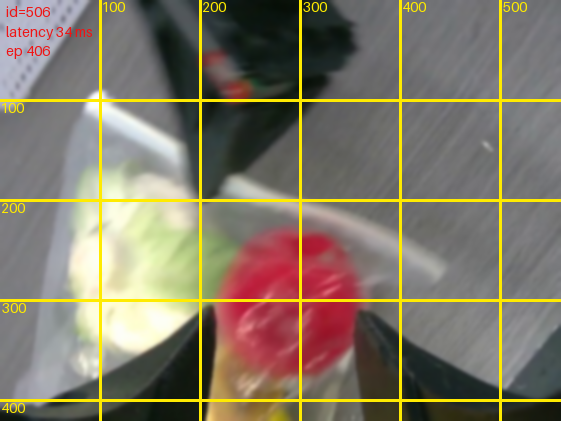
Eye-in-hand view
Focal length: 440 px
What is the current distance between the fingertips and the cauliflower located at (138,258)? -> The Euclidean distance from the gripper fingertips to the cauliflower located at (138,258) is 136 mm.
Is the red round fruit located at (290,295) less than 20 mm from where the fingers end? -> No.
